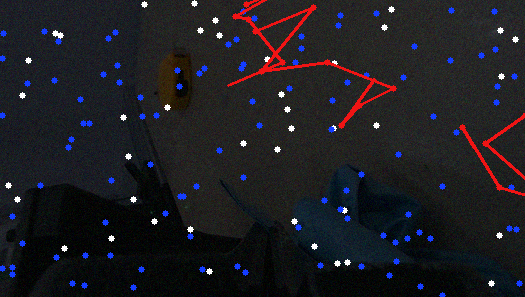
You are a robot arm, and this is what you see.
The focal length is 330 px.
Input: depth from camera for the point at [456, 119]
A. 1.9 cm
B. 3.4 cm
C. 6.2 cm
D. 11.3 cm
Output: D. 11.3 cm
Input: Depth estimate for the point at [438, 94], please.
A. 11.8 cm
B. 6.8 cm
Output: A. 11.8 cm
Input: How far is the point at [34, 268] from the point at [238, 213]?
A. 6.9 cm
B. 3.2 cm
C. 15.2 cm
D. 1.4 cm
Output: C. 15.2 cm
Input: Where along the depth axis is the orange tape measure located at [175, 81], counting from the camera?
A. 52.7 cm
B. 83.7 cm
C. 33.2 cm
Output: C. 33.2 cm
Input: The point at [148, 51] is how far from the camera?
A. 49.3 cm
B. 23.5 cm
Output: A. 49.3 cm
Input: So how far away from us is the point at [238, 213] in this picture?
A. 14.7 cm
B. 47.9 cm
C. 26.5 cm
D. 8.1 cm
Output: C. 26.5 cm
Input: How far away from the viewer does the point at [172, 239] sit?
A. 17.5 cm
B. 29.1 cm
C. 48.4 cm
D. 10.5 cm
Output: A. 17.5 cm
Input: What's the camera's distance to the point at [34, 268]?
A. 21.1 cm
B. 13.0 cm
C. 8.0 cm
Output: B. 13.0 cm
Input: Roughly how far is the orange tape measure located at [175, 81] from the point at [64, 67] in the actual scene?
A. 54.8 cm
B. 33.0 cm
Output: B. 33.0 cm
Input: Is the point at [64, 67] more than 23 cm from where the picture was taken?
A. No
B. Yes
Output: B. Yes
